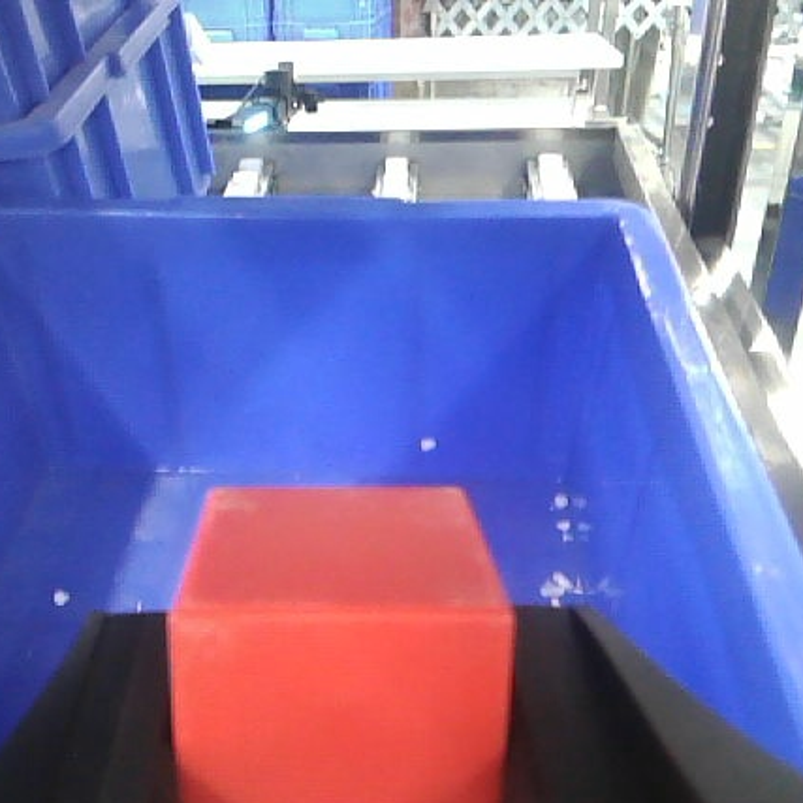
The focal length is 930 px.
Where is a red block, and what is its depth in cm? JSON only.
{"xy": [343, 685], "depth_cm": 9.7}
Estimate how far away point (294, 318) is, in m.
0.48
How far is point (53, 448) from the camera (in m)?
0.54
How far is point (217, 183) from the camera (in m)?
0.90
